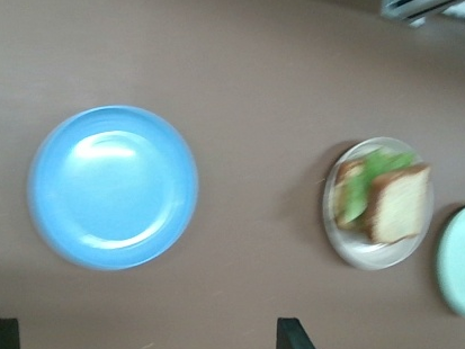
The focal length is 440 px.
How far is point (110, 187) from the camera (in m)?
0.546
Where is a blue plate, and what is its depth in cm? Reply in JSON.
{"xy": [114, 179], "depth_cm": 54.7}
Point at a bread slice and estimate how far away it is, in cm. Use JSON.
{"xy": [394, 216], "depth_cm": 61.1}
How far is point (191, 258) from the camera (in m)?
0.588
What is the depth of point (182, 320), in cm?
58.2
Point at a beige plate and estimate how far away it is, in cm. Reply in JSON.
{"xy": [367, 256], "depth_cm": 66.8}
